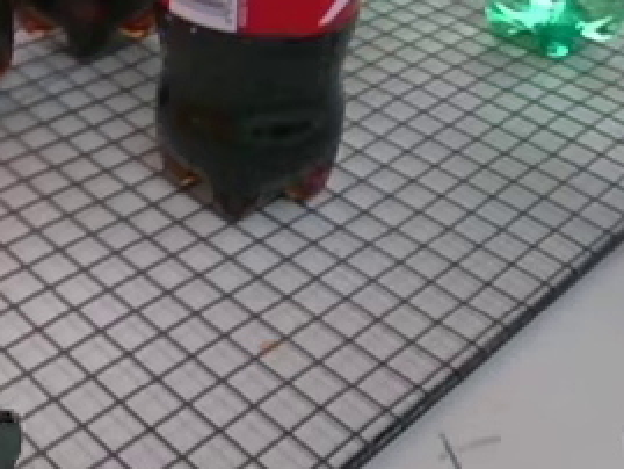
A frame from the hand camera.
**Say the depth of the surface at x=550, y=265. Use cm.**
Close to 29.5 centimetres.

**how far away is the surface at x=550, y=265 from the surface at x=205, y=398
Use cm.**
They're about 12.1 centimetres apart.

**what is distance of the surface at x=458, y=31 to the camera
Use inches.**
Around 16.4 inches.

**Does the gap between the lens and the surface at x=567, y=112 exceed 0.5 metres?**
no

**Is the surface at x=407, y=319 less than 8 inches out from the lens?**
no

